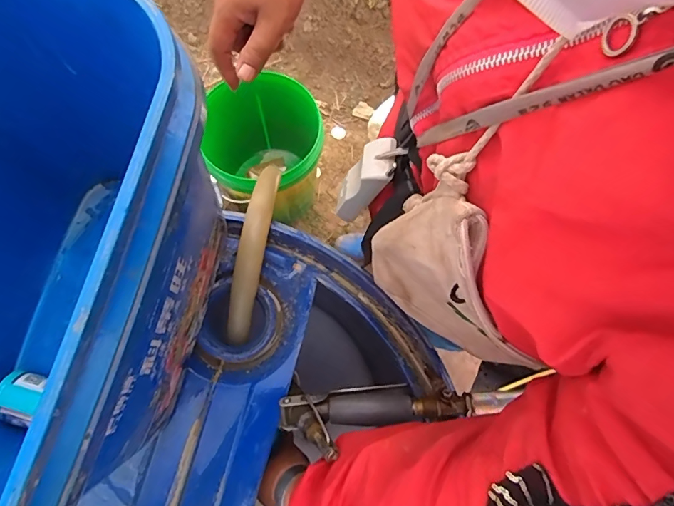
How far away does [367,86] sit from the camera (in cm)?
163.8

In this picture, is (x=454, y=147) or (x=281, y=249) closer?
(x=454, y=147)

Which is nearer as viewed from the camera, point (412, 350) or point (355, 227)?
point (412, 350)

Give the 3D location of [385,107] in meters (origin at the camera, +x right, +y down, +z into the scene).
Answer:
(0.147, -0.443, 1.316)

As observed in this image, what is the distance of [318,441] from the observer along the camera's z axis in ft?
1.29

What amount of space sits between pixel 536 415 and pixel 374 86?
1592mm

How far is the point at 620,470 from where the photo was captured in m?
0.16

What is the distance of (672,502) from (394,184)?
0.28 metres

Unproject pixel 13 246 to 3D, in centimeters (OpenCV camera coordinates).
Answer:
(-28.9, -0.5, 38.4)

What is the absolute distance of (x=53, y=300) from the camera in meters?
0.43

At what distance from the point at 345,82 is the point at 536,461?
162.5 cm

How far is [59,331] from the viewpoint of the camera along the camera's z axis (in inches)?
16.73

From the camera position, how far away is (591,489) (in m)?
0.17

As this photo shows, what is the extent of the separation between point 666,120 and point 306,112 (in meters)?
0.97

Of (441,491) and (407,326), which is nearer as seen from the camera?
(441,491)

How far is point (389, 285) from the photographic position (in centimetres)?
34.6

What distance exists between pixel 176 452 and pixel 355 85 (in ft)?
4.91

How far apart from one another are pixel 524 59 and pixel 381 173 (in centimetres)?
18.5

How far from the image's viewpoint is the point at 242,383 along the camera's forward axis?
439 mm

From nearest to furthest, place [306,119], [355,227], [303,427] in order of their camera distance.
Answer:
[303,427], [306,119], [355,227]

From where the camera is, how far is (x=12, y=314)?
0.40 m

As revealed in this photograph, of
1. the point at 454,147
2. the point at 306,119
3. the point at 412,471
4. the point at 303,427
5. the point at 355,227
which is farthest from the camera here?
the point at 355,227

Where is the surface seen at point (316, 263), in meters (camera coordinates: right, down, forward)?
(-0.023, 0.012, 0.483)
